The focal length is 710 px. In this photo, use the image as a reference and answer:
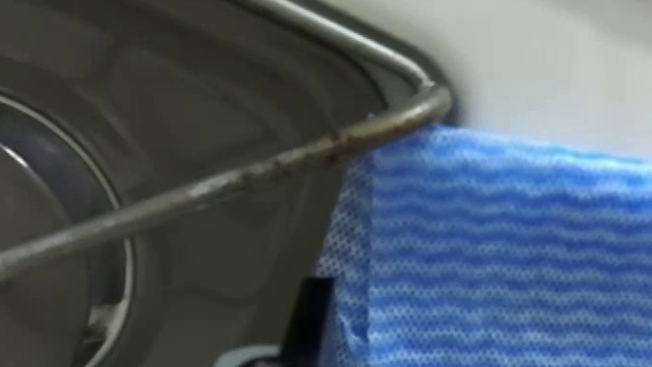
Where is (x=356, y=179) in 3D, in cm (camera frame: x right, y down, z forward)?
(0.8, -0.1, 18.1)

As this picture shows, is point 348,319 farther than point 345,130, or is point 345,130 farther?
point 348,319

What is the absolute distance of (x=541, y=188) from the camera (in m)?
0.177

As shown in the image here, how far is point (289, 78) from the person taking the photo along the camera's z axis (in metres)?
0.197

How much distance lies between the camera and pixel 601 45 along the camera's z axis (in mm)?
181

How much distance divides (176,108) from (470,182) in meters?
0.083

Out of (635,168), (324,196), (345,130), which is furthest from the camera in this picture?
(324,196)

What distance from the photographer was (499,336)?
19.1cm

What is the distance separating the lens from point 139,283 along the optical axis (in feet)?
0.690

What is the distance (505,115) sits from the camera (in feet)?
0.610

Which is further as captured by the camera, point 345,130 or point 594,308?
point 594,308

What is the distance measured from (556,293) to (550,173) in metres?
0.035

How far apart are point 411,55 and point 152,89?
0.071 meters

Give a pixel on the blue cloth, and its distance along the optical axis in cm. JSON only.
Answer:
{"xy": [541, 238], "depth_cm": 18.3}

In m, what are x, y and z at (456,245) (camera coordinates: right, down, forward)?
(0.034, 0.016, 0.184)

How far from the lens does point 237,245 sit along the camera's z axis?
206 millimetres

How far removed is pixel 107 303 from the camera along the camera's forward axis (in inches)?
8.23

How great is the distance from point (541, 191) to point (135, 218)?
98 millimetres
